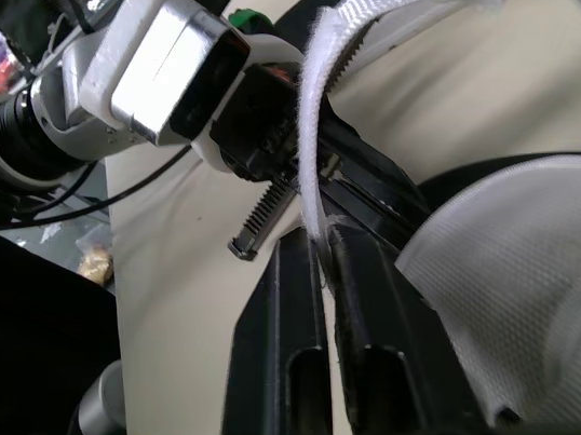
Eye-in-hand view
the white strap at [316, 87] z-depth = 9 centimeters
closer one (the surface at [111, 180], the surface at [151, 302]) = the surface at [151, 302]
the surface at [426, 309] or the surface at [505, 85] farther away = the surface at [505, 85]
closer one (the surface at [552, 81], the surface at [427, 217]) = the surface at [427, 217]
